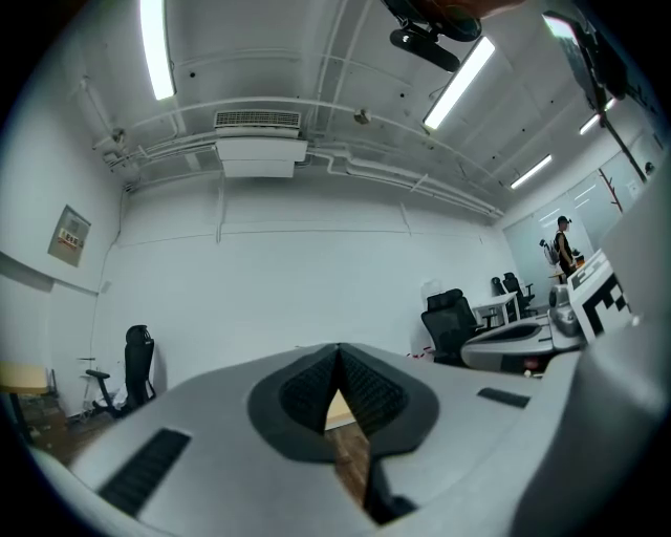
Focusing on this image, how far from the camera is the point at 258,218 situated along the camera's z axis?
1.573 metres

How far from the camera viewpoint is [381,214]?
208.5 cm

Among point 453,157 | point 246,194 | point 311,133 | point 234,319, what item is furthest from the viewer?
point 453,157

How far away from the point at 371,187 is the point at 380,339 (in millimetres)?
2097

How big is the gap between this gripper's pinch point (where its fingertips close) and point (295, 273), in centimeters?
145.8

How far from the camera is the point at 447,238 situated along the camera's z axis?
2408 millimetres

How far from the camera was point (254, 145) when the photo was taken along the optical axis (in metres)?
1.175

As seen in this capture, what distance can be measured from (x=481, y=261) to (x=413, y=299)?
2.302 metres

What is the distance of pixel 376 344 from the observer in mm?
1517

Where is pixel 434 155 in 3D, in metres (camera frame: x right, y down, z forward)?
(1.844, -2.131, 2.328)

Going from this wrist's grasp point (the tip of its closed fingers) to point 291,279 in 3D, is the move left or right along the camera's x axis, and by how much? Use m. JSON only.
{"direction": "left", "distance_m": 0.437}

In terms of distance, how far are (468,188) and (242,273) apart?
4.531 m

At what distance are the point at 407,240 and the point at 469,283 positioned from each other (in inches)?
58.13

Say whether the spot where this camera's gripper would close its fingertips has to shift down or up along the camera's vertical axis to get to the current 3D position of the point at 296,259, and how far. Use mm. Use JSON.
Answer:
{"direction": "up", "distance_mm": 143}

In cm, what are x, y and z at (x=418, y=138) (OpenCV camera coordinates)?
(138.1, -218.5, 204.2)

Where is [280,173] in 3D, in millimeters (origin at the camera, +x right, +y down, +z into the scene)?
(-634, -1073, 1574)

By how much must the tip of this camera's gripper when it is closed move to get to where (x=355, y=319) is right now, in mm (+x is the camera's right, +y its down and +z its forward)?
(185, 458, 1428)

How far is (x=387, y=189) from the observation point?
2.315 meters

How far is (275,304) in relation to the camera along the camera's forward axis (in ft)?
4.484

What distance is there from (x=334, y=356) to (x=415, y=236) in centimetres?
242.6

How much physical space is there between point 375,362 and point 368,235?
1917 millimetres

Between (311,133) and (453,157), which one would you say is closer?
(311,133)

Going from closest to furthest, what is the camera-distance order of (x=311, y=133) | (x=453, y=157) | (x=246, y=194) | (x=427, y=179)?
(x=311, y=133) < (x=246, y=194) < (x=427, y=179) < (x=453, y=157)

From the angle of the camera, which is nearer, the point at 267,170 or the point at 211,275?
the point at 211,275

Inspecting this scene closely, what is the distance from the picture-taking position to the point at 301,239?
5.368 feet

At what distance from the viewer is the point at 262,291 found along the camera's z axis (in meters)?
1.371
